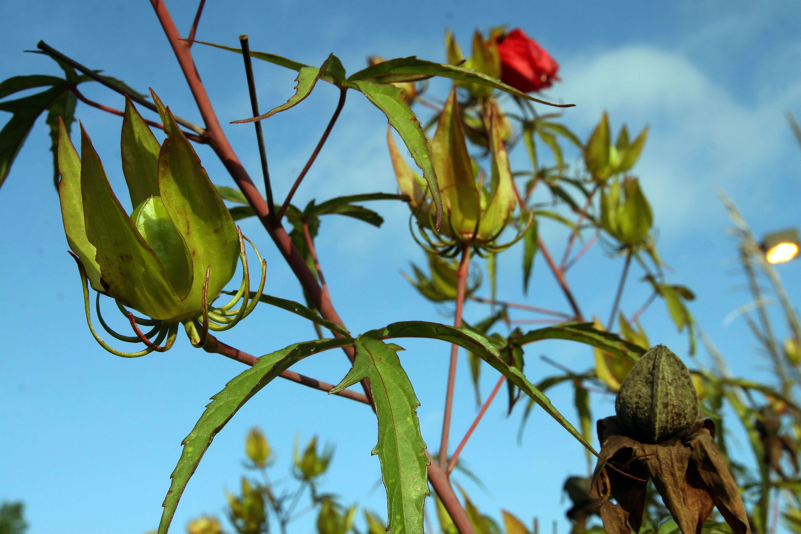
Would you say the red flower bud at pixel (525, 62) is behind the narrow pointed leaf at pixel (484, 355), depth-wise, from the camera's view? Yes.
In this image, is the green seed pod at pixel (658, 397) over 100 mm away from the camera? Yes.
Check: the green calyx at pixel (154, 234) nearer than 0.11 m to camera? No.
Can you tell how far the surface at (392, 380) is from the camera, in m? 0.197 m.
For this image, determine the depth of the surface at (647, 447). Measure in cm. 21.1 cm.
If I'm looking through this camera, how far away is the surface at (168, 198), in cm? 18.8 cm.
